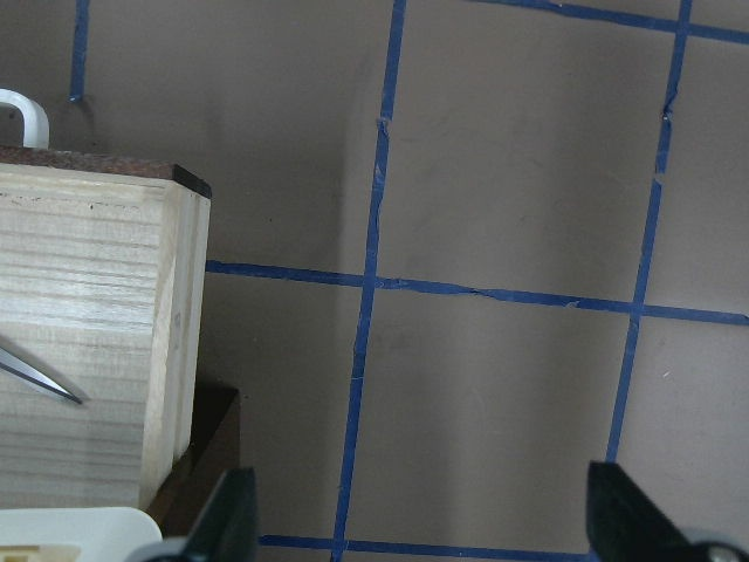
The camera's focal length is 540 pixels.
the scissors seen at x=12, y=363 left or right of hand: left
measured depth of the scissors seen at x=12, y=363 (cm): 33
